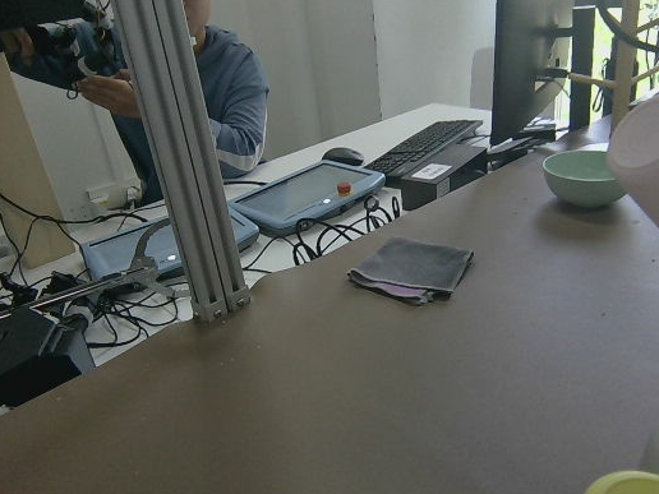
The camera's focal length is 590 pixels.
Let me know how far beyond the point at (612, 139) the point at (273, 483) sits along the viewing direction. 0.123 m
Which of the point at (534, 193) and the point at (621, 301) is at the greater distance from the camera? the point at (534, 193)
In this photo, does the point at (33, 377) lie less than 1.3 m from the point the shot was taken from? yes
The point at (442, 178) is how far from the point at (33, 377)? 0.798 m
distance camera the point at (442, 178) 1.168 m
